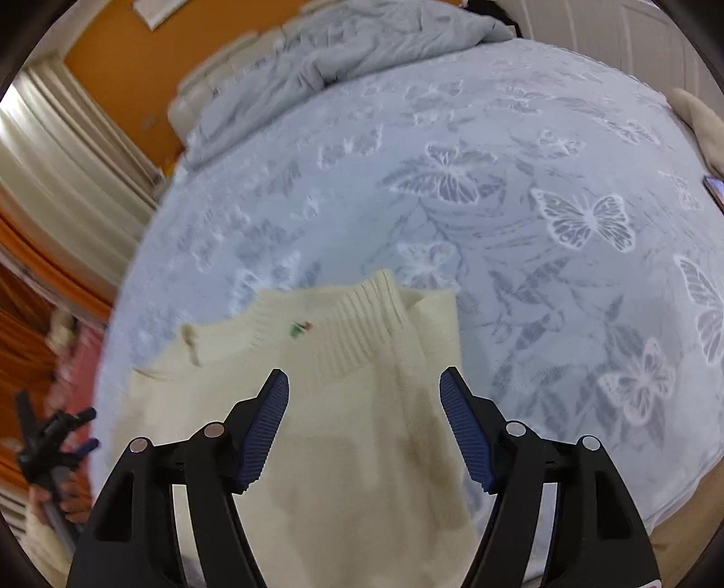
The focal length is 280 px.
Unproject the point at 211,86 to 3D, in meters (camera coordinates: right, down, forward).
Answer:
(-0.940, -1.347, 1.142)

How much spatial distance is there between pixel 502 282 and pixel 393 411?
13.5 centimetres

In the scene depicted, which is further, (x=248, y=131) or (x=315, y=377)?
(x=248, y=131)

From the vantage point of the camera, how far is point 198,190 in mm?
727

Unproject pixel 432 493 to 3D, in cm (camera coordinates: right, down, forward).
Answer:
(4.5, 12.4, 14.8)

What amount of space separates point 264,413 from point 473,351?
159 millimetres

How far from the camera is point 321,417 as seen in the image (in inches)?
8.17

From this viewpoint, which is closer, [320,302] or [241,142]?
[320,302]

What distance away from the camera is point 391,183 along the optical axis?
0.332m

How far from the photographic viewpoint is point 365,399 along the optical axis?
0.201m

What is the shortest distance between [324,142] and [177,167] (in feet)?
2.858

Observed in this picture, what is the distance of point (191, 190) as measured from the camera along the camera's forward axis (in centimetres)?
77.6

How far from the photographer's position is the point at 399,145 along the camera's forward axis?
37.6 centimetres

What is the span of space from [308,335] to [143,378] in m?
0.329

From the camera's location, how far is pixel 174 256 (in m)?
0.534

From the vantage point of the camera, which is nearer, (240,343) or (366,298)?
(366,298)

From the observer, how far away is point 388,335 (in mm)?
215
